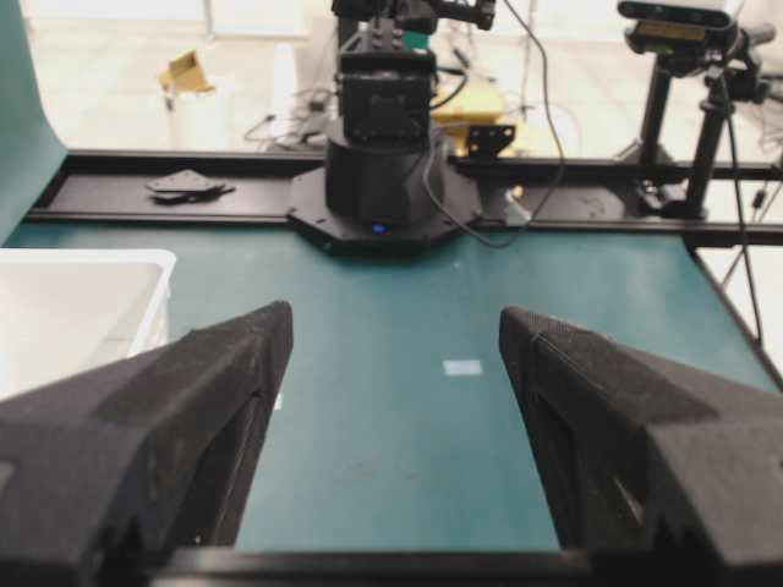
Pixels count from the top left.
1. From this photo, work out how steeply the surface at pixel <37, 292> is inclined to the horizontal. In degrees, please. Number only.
89
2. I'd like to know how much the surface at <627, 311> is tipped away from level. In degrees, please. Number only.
0
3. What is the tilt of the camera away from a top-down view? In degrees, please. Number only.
57
